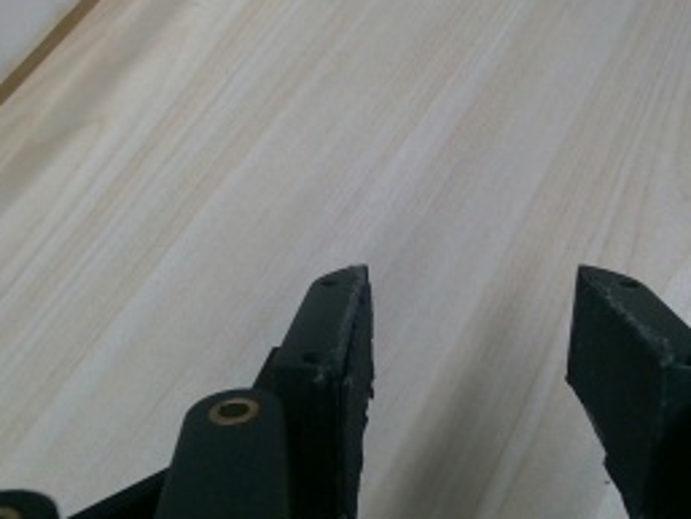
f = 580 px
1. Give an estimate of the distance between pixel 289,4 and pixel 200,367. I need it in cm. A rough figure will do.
13 cm.
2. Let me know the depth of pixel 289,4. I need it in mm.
204 mm.
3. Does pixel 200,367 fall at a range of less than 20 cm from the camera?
Yep.
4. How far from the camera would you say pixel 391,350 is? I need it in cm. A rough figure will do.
15 cm.
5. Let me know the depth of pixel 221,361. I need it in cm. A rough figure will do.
15 cm.
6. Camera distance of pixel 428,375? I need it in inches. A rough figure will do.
6 in.
